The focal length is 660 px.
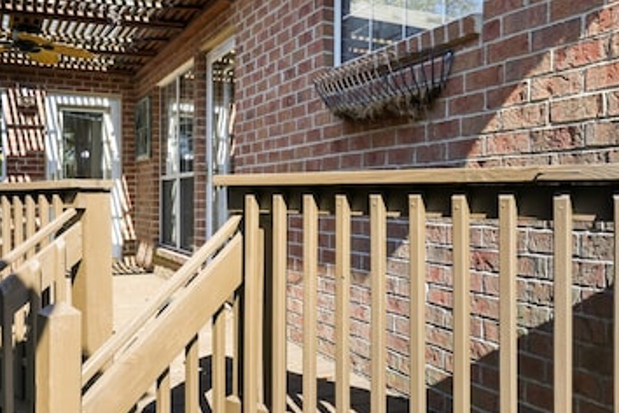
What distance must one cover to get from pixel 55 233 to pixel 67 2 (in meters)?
3.36

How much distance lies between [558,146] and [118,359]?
1622mm

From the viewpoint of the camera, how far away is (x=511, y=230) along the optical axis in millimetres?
1557

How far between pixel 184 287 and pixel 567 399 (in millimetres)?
1256

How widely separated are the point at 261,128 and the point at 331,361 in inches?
72.0

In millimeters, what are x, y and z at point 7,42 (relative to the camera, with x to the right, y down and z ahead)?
(-3287, -1779, 7107)

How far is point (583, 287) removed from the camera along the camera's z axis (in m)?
2.21

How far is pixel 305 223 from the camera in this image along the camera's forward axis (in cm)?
205

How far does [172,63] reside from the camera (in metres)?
7.19

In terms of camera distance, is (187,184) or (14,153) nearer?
(187,184)

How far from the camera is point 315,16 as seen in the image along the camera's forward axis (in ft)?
13.0

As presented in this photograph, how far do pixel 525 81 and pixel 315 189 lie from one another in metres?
0.95

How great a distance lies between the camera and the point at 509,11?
8.37ft

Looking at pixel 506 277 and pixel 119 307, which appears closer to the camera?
pixel 506 277

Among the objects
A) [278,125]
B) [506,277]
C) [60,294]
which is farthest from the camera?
[278,125]

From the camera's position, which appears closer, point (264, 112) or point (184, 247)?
point (264, 112)

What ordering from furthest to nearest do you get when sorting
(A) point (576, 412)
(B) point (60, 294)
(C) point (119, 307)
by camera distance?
(C) point (119, 307), (B) point (60, 294), (A) point (576, 412)

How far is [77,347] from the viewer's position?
168 cm

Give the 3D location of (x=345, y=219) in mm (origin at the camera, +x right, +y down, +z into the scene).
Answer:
(104, 39, 1956)

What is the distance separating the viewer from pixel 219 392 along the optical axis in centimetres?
217

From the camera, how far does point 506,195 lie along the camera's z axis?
5.20ft

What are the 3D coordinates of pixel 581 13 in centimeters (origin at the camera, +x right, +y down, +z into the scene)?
(91, -64, 225)

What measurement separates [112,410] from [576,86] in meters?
1.80
